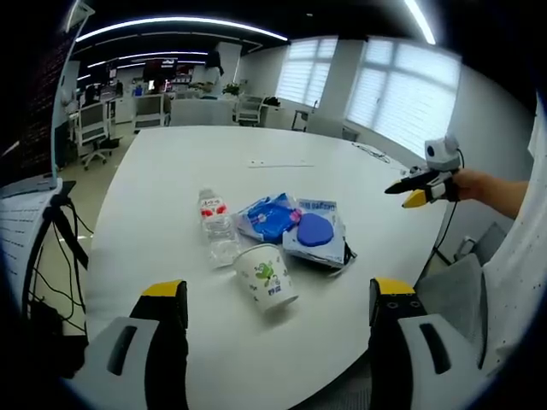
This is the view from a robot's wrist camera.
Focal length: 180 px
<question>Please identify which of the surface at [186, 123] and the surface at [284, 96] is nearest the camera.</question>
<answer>the surface at [186, 123]</answer>
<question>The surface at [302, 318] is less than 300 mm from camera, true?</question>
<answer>yes</answer>
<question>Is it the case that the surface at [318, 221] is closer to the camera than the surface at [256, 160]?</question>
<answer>yes</answer>
